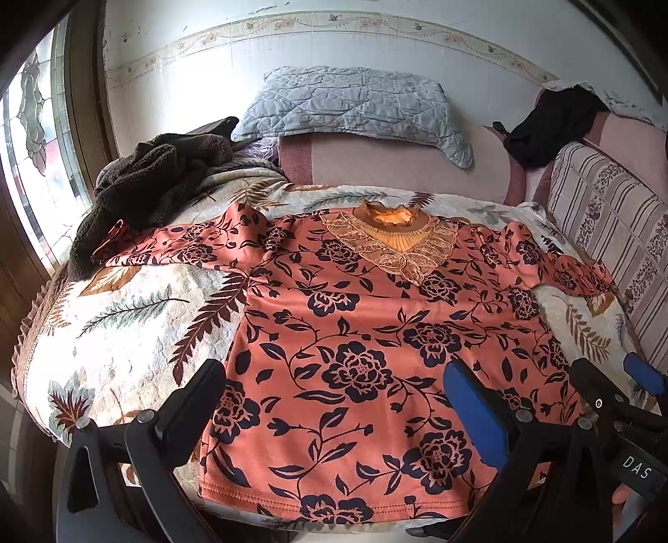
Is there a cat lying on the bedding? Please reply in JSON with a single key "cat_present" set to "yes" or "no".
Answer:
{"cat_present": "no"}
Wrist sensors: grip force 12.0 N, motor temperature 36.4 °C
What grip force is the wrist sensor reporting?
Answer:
The reported grip force is 12.0 N.
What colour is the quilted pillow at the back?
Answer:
The quilted pillow is a pale bluish grey.
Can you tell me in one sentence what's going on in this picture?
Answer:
A floral long garment is spread out on a leaf-patterned cover, with cushions and other clothes around it and dark gripper parts in the foreground.
Work out how far point (x=460, y=183) is from the camera's viewpoint. Use metres.
Answer:
0.641 m
In terms of distance to the camera, which is greater: the leaf-print blanket near (x=134, y=334) or the dark brown fleece garment near (x=150, y=188)?
Answer:
the dark brown fleece garment
